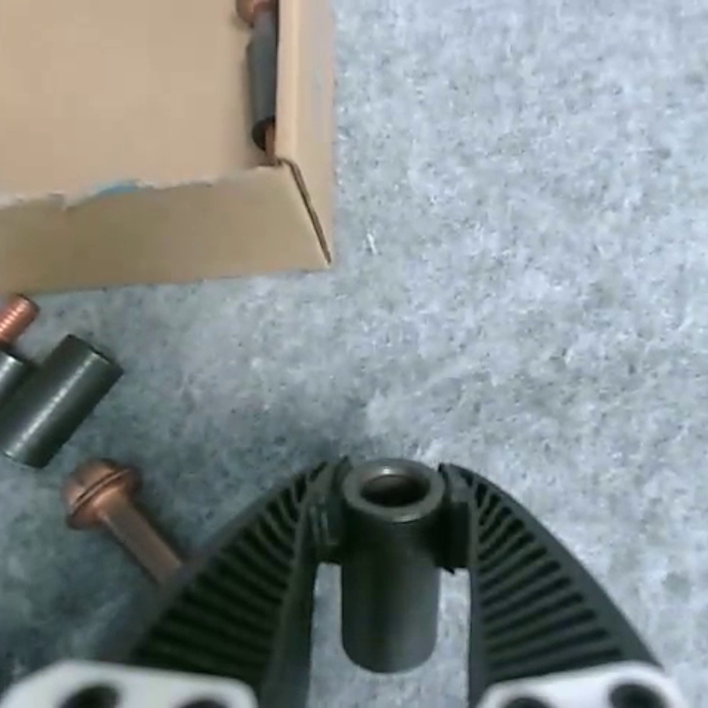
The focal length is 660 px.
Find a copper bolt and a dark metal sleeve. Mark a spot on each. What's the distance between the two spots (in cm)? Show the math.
Copper bolt: at (101, 487), depth ~ 16.8 cm
Dark metal sleeve: at (77, 375), depth ~ 18.0 cm
Offset across the image ~ 3.0 cm
Depth offset = 18.0 - 16.8 = 1.2 cm
Total distance = sqrt(offset across the image**2 + depth offset**2) = sqrt(3.0**2 + 1.2**2) = 3.2 cm
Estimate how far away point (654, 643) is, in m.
0.156
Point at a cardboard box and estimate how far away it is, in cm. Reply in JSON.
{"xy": [98, 114], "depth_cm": 23.2}
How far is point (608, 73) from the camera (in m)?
0.222
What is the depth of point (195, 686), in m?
0.073
